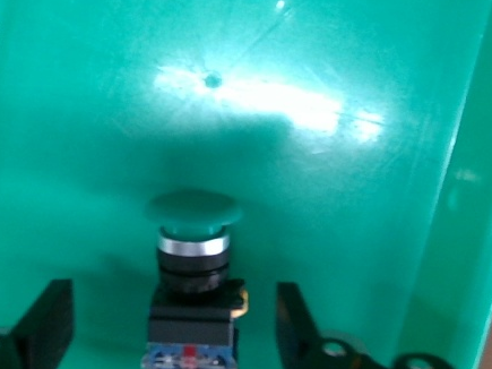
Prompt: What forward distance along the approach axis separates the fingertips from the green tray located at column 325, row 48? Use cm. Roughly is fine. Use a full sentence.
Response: The gripper's remaining advance to be level with the green tray located at column 325, row 48 is 3 centimeters.

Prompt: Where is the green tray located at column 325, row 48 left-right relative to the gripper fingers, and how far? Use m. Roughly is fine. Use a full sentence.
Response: Lining my fingers up with the green tray located at column 325, row 48 takes a sideways move of 0.06 meters right.

